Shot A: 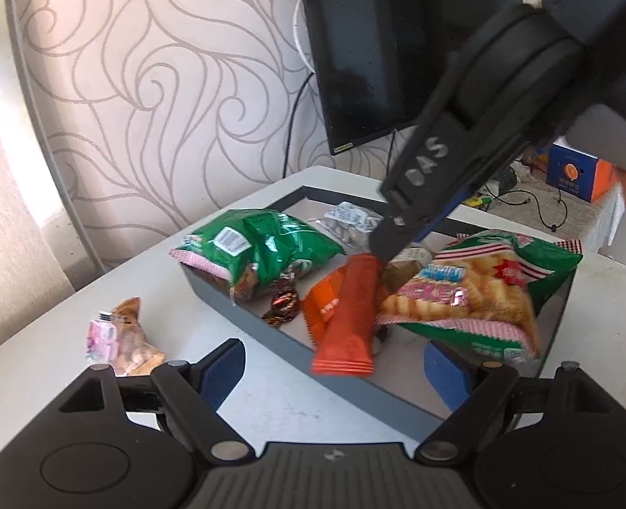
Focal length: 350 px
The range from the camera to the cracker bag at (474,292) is 176 mm.
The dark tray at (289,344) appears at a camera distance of 225 mm.
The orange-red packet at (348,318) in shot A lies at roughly 207 mm from the camera.
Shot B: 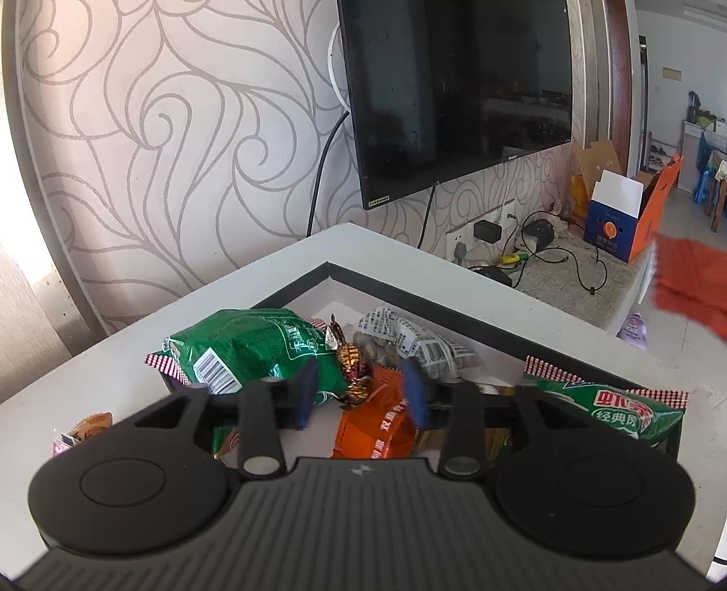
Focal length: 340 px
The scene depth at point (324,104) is 499 mm.
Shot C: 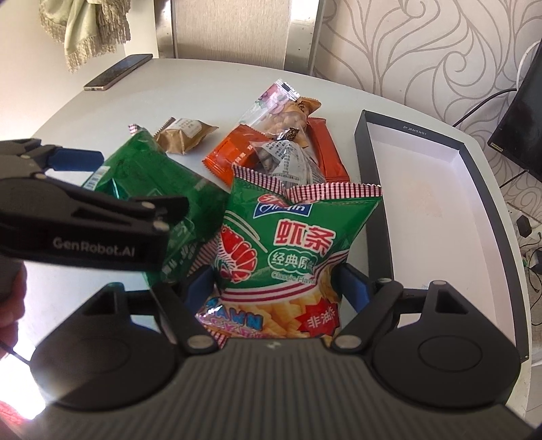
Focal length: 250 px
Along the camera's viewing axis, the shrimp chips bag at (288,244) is 119 mm out.
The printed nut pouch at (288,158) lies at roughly 210 mm from the camera.
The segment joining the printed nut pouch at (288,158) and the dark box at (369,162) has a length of 91 mm.
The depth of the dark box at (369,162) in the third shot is 242 mm.
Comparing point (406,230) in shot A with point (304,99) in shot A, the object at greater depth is point (304,99) in shot A.
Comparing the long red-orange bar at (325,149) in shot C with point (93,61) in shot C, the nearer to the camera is the long red-orange bar at (325,149) in shot C.
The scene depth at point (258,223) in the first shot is 281 mm.
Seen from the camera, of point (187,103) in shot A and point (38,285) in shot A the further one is point (187,103) in shot A.
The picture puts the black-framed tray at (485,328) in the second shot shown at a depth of 214 mm.
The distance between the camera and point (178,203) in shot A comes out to 583 mm.
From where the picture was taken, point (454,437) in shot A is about 61 mm away.
